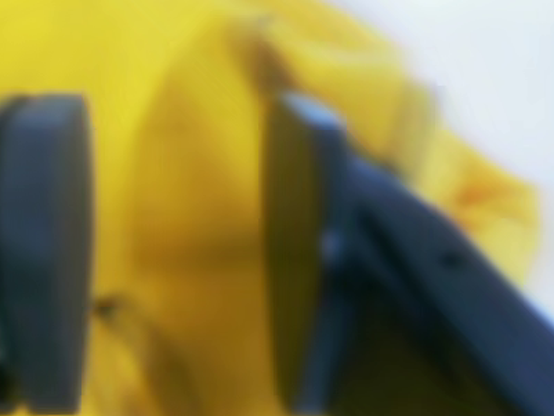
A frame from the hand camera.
- the spot at (390, 213) depth (millimetres): 90
- point-to-point distance the spot at (321, 2)–the spot at (507, 348) (millimetres): 143
- far object the spot at (507, 348) vs the spot at (405, 69): spot at (405, 69)
- foreground pick, the spot at (321, 2) vs the spot at (509, 408): spot at (509, 408)
- 3D dist the spot at (509, 408) to the spot at (405, 69) (millimetres): 132
